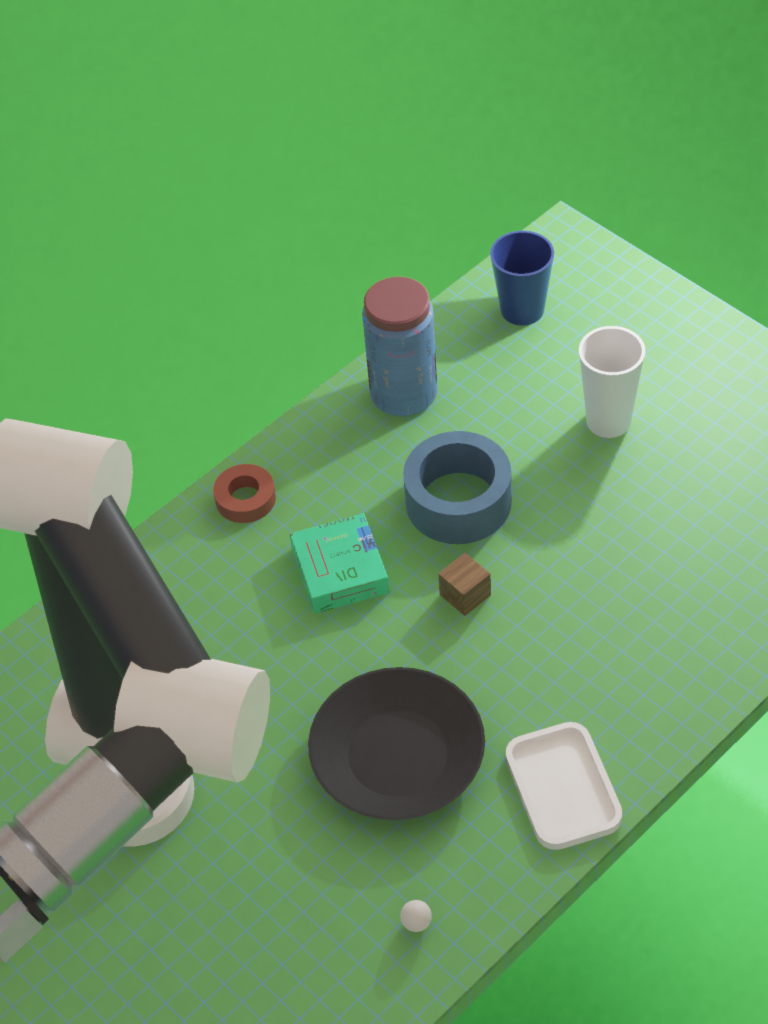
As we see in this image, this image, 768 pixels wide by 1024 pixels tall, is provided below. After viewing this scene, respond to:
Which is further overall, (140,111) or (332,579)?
(140,111)

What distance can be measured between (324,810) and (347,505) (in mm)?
353

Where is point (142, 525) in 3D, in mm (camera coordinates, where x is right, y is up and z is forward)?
(-247, -14, 2006)

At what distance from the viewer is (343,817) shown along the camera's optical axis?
1784 mm

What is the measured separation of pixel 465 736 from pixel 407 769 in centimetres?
6.2

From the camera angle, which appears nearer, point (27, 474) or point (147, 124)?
point (27, 474)

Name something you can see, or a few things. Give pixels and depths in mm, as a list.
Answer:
- ball (416,915): 1691 mm
- jar (400,346): 1983 mm

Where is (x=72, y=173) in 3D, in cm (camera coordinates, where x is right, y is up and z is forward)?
(-52.5, 57.1, 330.7)

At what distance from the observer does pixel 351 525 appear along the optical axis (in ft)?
6.416

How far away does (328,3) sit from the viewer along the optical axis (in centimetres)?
354.6

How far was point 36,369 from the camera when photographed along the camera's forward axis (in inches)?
119.47

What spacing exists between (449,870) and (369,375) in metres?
0.560

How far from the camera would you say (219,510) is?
2005 millimetres

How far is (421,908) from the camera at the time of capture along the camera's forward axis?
5.561 feet

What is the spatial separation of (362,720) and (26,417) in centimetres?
129.4

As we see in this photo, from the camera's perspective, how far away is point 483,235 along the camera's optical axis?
3.156 metres

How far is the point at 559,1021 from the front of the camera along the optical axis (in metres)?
2.333

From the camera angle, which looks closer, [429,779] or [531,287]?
[429,779]
